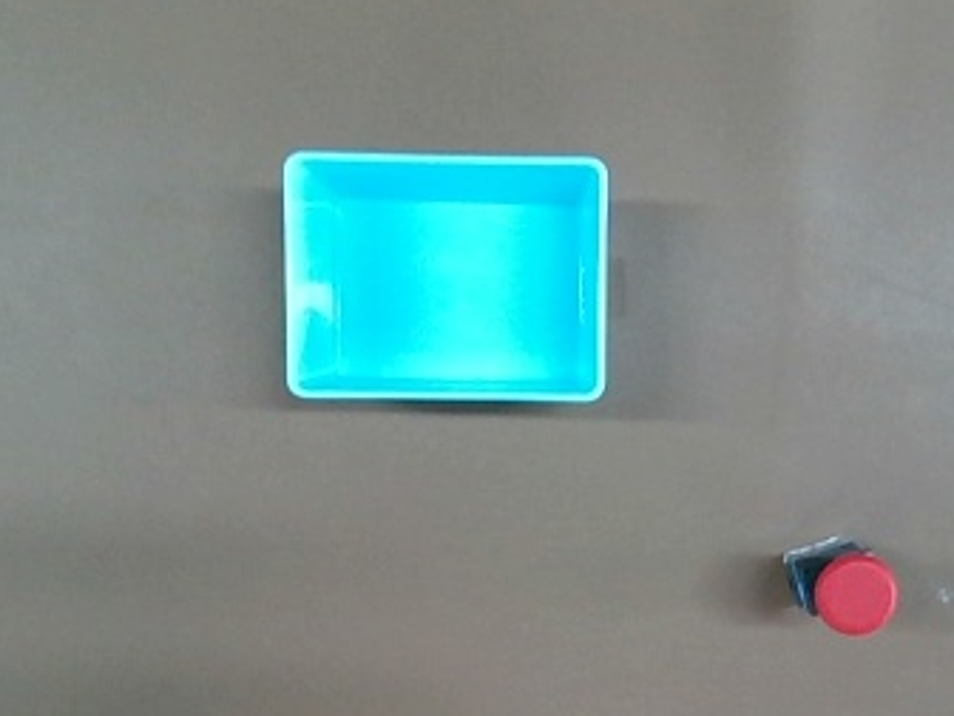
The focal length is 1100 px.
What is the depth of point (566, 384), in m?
0.533
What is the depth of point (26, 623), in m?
0.575
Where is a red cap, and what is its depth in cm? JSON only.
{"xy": [856, 589], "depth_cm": 50.9}
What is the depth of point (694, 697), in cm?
59.3
